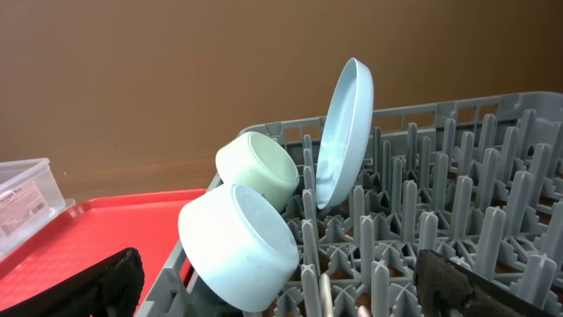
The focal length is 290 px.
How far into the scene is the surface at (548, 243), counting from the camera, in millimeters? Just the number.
267
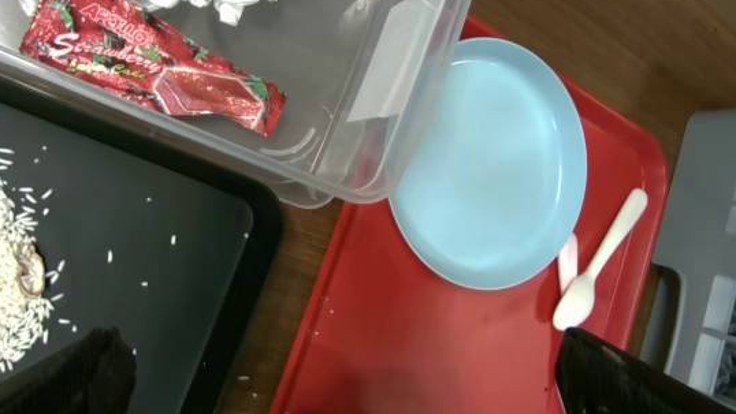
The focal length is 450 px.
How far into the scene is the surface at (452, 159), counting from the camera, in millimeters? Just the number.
334
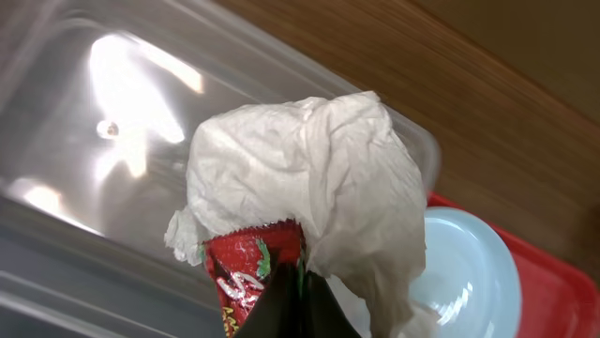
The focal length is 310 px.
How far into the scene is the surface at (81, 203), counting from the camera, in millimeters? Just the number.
242
